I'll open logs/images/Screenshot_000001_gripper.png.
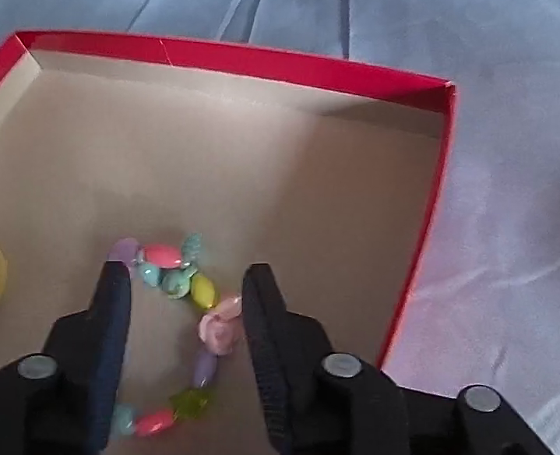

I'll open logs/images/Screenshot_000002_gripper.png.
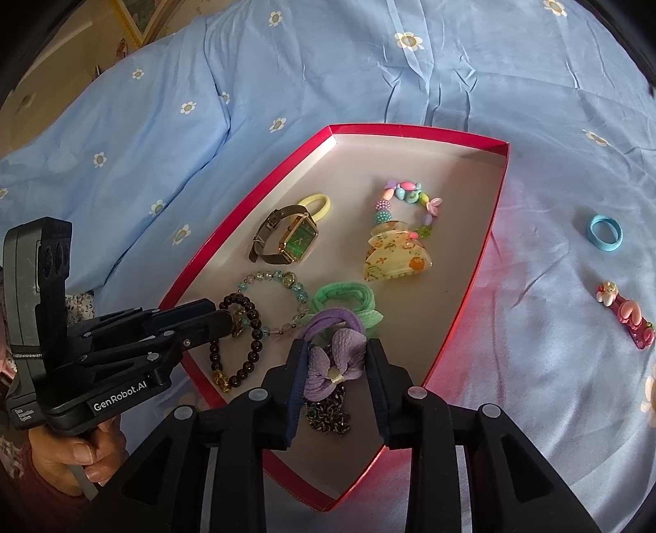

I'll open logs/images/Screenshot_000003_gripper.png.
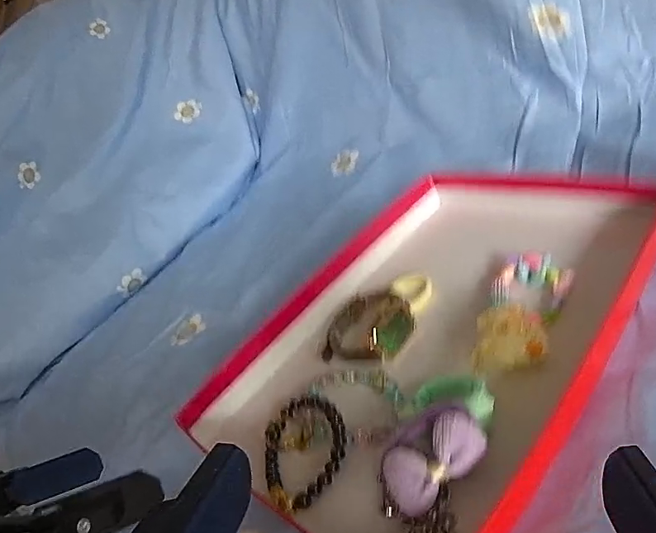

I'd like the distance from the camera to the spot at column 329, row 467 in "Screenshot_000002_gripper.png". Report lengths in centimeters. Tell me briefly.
10.5 centimeters from the camera.

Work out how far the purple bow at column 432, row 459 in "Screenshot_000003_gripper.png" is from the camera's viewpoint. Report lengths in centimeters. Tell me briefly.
I'd estimate 19.7 centimeters.

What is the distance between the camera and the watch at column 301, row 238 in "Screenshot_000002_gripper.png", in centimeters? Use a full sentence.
The camera is 19.0 centimeters from the watch at column 301, row 238 in "Screenshot_000002_gripper.png".

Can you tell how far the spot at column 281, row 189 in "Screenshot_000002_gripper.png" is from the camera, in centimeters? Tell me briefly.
Maybe 25.2 centimeters.

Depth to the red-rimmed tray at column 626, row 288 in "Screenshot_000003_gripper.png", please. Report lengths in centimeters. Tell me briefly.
Looks like 21.7 centimeters.

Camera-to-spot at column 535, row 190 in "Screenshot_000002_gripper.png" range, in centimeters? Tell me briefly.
Depth: 15.6 centimeters.

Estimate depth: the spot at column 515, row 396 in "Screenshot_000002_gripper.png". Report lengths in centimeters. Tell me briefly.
Approximately 8.8 centimeters.

